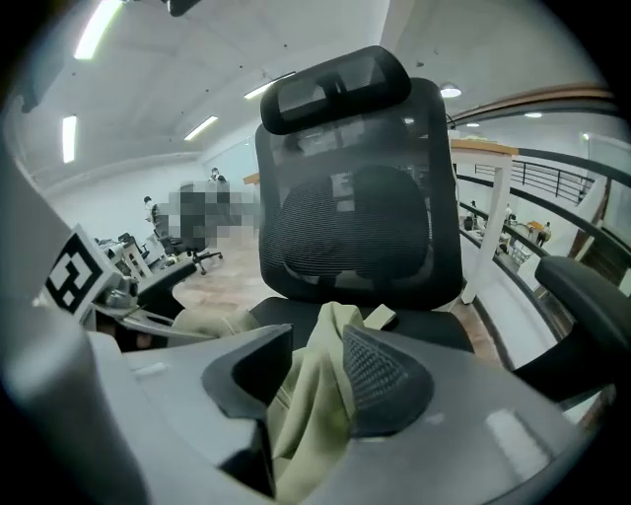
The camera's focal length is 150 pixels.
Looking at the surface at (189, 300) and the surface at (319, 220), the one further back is the surface at (189, 300).
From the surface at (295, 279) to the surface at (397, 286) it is 24.2 cm.
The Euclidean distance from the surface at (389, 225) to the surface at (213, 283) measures 169.7 cm.
